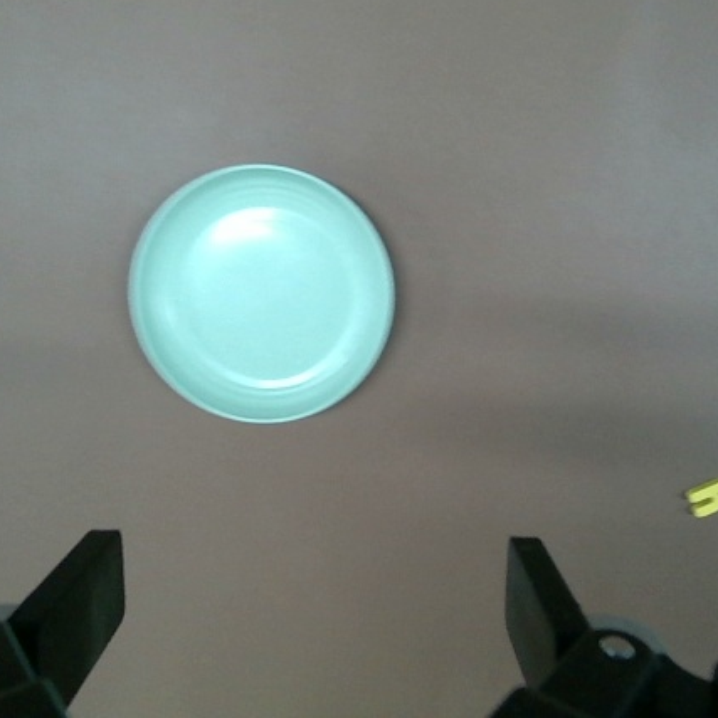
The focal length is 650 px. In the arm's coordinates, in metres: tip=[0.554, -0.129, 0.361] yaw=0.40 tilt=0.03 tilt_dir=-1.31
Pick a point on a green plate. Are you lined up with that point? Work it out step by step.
Green plate: pixel (261, 279)
Spot straight below the gripper: (347, 345)
Gap right in the image ≈ -0.068 m
Gap up in the image ≈ 0.053 m
Image right, in the arm's axes = (cos(yaw), sin(yaw)) = (cos(0.40), sin(0.40)) = (0.921, 0.389)
Image up, in the arm's axes = (-sin(yaw), cos(yaw)) = (-0.389, 0.921)
Move = gap right · image right + gap up · image up = -0.068 · (0.921, 0.389) + 0.053 · (-0.389, 0.921) = (-0.083, 0.022) m
New position = tip + move = (0.554, -0.129) + (-0.083, 0.022) = (0.471, -0.107) m
Length of the move = √((-0.083)² + 0.022²) = 0.086 m
Lined up (within 0.02 m)? 0.086 ≥ 0.02, so no
